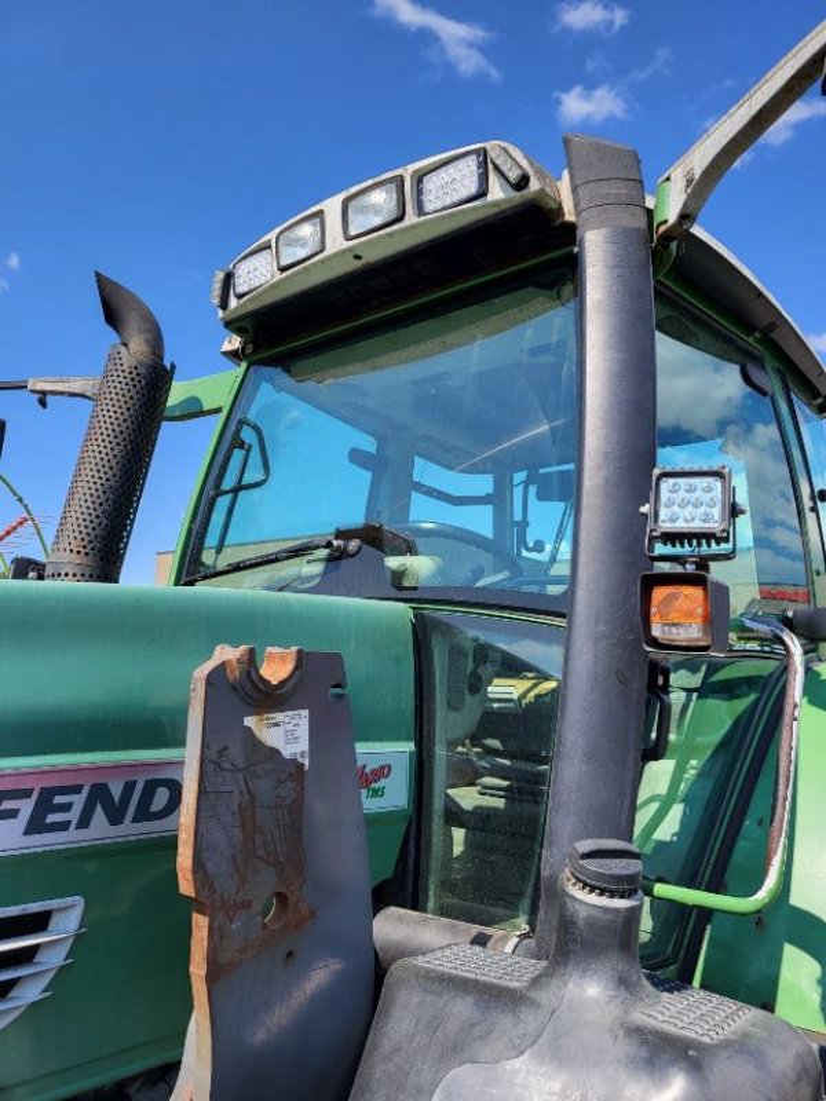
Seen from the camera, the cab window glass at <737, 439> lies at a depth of 11.7ft.
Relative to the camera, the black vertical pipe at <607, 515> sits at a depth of 8.2ft.
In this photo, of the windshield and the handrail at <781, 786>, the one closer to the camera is the handrail.
